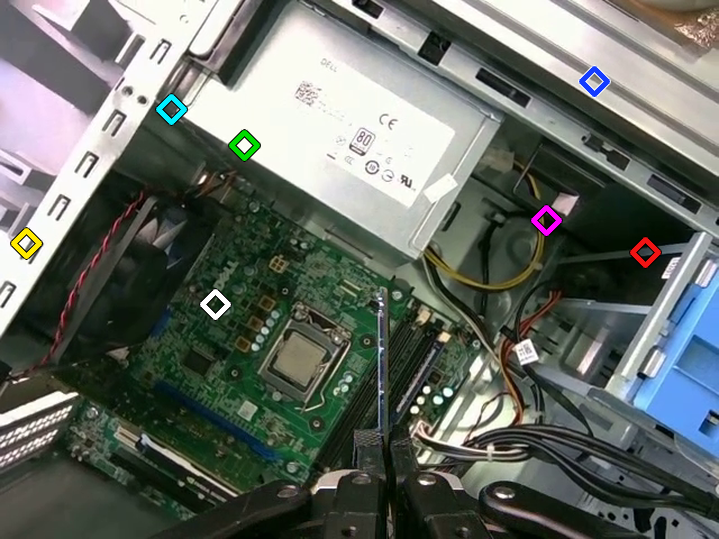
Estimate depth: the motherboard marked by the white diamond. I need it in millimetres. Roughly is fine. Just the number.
348
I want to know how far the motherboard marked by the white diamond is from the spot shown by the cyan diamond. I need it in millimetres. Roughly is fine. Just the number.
173
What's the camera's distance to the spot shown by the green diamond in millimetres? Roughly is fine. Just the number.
209
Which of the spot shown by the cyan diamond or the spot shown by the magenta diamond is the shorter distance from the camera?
spot shown by the cyan diamond
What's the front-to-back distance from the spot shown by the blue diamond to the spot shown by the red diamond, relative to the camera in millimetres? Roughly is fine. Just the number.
53
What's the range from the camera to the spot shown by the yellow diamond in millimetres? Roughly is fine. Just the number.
191
